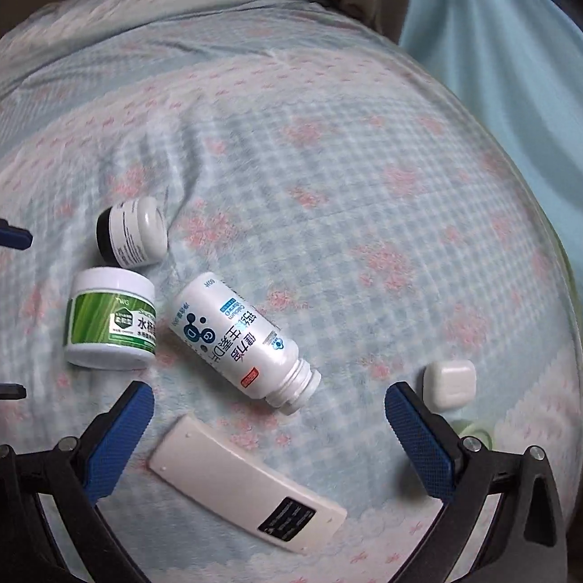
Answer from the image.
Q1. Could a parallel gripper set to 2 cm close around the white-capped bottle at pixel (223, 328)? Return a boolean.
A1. false

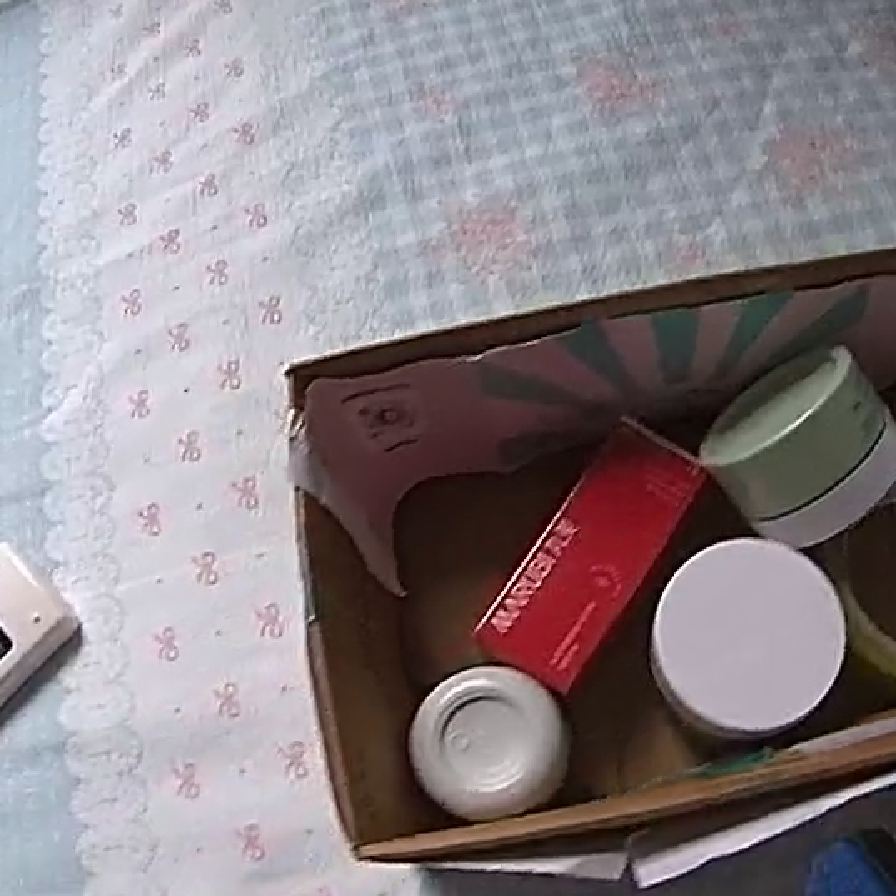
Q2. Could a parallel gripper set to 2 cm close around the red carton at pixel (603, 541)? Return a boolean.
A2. false

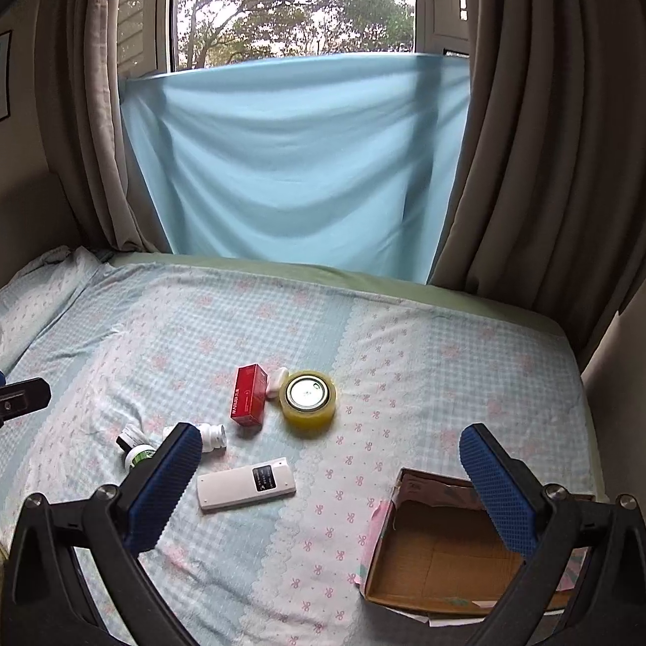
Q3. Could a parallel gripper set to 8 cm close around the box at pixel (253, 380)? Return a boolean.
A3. true

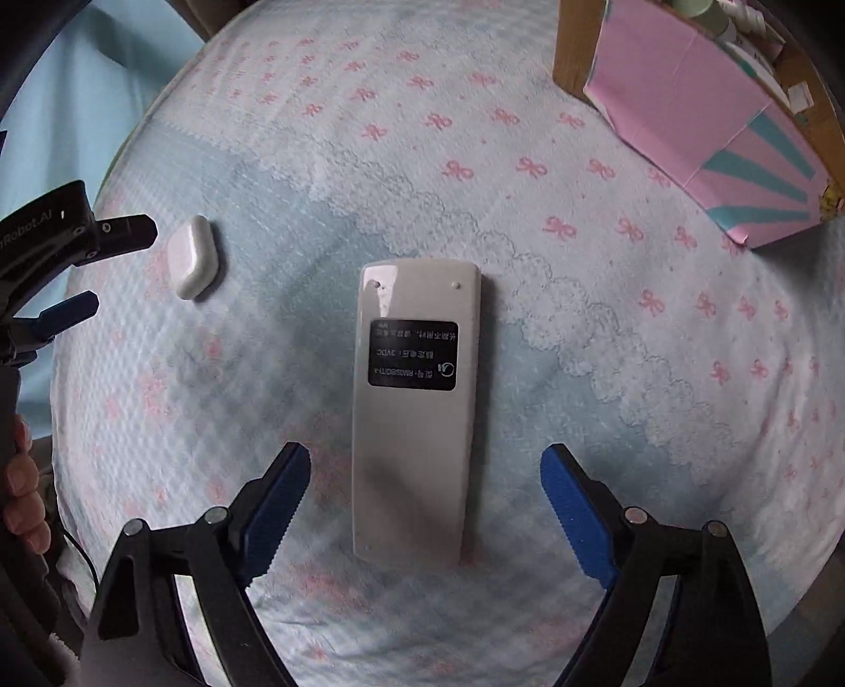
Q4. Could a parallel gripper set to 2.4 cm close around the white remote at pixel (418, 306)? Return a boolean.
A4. false

